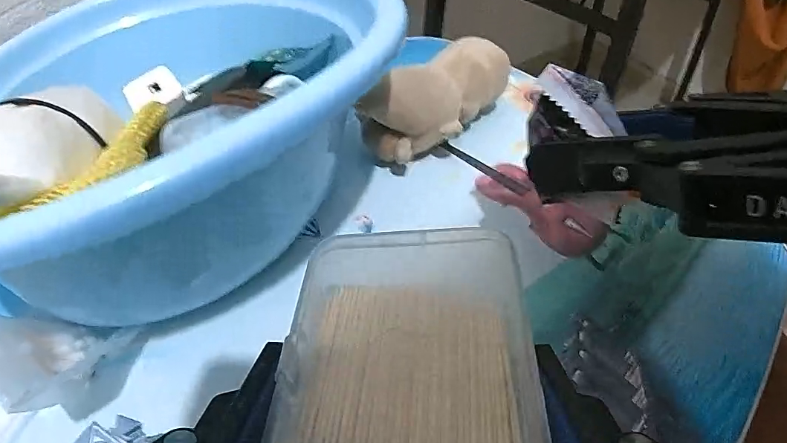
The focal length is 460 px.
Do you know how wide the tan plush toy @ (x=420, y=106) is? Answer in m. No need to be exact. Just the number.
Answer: 0.04
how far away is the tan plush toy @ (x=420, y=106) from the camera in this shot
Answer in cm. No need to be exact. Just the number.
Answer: 22
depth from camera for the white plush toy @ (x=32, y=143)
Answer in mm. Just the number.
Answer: 110
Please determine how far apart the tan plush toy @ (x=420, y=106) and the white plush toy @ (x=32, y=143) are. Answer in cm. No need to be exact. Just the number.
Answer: 17
